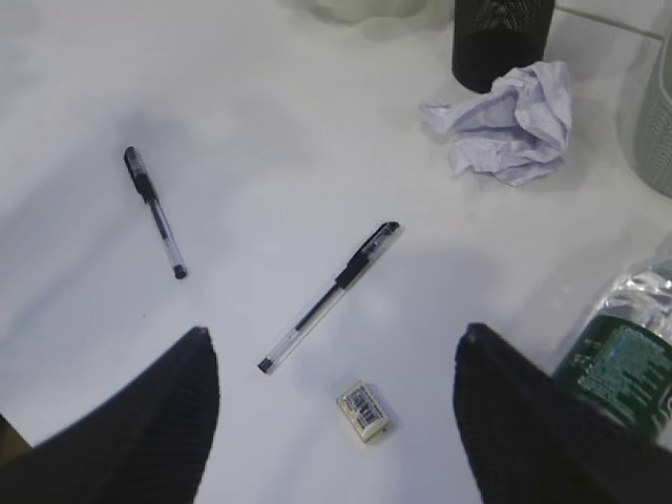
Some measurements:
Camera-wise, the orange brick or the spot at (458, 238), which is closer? not visible
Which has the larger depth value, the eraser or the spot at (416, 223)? the spot at (416, 223)
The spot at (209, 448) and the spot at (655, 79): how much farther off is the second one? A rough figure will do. 24 centimetres
